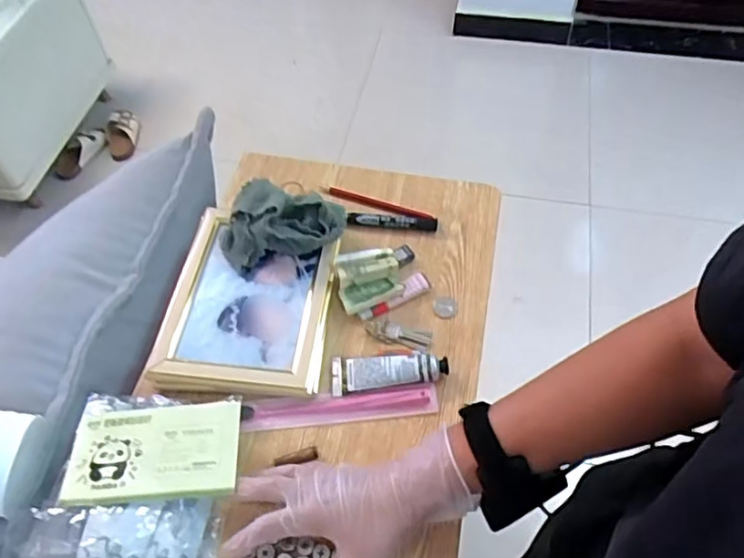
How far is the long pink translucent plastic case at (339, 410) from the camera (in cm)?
54.7
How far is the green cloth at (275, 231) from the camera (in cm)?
61.5
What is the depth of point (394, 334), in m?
0.58
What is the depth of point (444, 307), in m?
0.60
